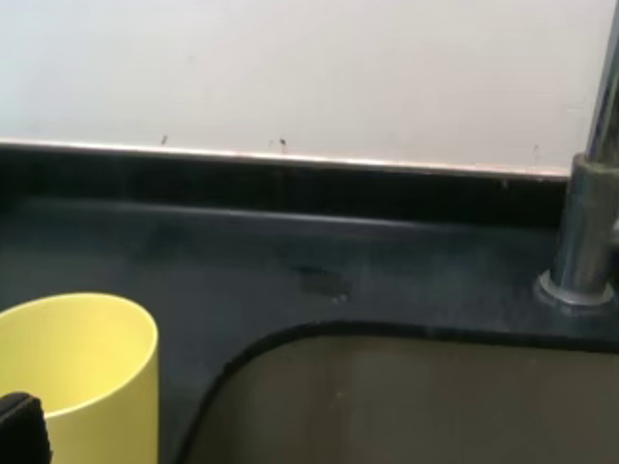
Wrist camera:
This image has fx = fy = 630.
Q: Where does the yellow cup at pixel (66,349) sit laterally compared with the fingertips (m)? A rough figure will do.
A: 0.13 meters to the left
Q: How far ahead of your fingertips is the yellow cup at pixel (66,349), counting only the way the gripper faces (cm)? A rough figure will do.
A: 14 centimeters
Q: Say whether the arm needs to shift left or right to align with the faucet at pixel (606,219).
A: Right
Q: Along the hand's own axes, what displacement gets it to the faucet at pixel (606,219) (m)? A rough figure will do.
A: 0.16 meters to the right, 0.12 meters down, 0.29 meters forward
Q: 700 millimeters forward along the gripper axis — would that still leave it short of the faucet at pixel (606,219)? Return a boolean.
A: False
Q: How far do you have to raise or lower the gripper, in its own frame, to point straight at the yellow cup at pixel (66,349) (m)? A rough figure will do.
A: 0.11 meters down
